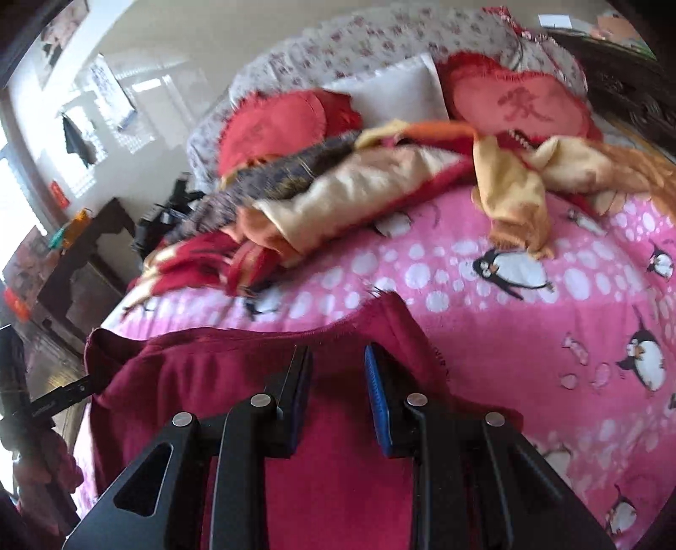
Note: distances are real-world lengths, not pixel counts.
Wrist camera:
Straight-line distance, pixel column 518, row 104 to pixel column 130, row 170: 173.0 cm.
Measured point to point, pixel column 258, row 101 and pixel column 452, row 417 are 69.6 cm apart.
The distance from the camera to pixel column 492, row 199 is 17.0 cm.
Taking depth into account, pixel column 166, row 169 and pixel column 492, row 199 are 144.6 cm apart.
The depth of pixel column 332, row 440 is 10.4 cm.
